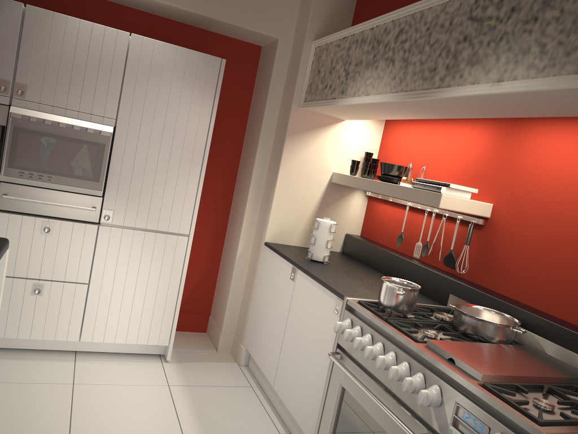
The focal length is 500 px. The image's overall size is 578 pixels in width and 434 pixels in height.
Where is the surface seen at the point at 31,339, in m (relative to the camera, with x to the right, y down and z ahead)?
(-1.74, 0.84, 3.38)

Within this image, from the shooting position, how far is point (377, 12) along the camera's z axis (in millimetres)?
3514

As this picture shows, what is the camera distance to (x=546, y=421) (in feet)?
5.08

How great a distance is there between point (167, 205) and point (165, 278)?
21.0 inches

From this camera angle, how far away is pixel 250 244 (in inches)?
164

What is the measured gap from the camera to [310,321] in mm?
3001

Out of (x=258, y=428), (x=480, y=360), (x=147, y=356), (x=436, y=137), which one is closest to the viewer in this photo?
(x=480, y=360)

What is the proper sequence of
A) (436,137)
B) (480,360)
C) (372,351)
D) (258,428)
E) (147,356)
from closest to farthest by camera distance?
(480,360), (372,351), (258,428), (436,137), (147,356)

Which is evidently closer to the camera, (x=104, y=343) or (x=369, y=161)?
(x=104, y=343)

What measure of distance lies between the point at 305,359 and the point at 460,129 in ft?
5.80

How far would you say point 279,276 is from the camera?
11.6ft

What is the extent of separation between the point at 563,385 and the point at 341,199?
2.38 meters

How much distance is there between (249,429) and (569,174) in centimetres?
231

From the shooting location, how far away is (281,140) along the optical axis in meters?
3.90

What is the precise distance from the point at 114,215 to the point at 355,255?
5.99 ft

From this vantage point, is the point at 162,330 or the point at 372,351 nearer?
the point at 372,351

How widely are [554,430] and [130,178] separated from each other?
284 centimetres

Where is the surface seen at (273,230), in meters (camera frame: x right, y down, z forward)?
(-0.12, 0.13, 3.92)

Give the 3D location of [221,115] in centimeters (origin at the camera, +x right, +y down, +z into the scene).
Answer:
(-58, -85, 432)

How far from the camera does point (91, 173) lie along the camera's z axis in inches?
131

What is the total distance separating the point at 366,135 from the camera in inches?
160

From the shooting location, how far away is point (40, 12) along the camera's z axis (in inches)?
121

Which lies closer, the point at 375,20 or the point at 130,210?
the point at 375,20
